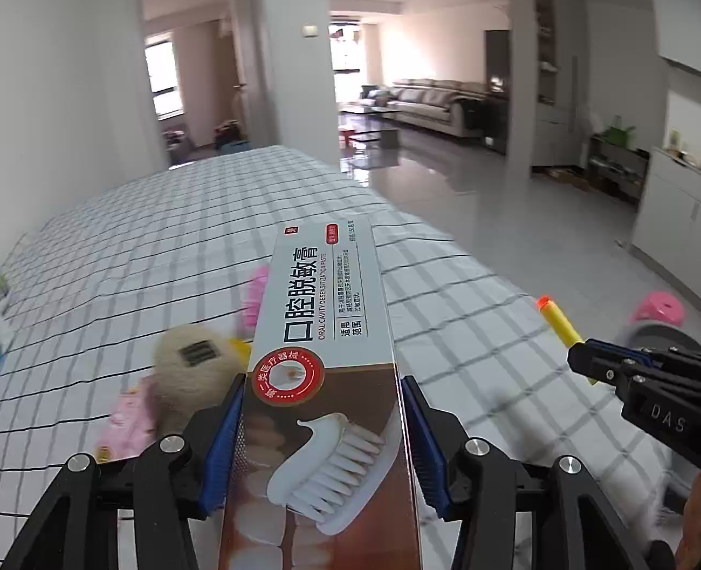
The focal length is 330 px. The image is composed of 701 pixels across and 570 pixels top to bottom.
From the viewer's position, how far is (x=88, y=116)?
112.6cm

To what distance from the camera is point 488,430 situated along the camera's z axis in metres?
0.200

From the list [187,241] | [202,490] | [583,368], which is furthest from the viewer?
[187,241]

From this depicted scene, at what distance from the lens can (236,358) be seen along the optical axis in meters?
0.219

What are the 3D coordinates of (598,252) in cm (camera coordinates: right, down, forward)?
(175.2, -24.3, 184.7)

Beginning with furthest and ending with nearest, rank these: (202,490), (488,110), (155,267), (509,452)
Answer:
(488,110) > (155,267) > (509,452) > (202,490)

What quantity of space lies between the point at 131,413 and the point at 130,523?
0.276ft

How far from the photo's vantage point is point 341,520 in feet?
0.228

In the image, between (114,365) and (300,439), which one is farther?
(114,365)

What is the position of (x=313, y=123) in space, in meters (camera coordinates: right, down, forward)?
(-0.240, -1.105, 2.070)

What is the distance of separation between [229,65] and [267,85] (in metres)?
3.755

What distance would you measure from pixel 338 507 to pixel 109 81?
2275 millimetres

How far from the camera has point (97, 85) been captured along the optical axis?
121.5 cm

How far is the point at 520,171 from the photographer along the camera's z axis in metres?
3.149

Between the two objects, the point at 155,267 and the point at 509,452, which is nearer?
the point at 509,452

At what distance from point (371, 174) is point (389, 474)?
125.78 inches

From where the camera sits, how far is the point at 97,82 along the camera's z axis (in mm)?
1214

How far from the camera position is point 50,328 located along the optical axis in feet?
0.967

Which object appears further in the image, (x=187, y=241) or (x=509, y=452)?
(x=187, y=241)

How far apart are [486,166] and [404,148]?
1133mm

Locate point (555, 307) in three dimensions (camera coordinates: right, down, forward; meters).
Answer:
(0.142, 0.014, 0.197)

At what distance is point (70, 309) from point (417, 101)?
5.995 meters

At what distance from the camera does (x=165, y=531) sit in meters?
0.042
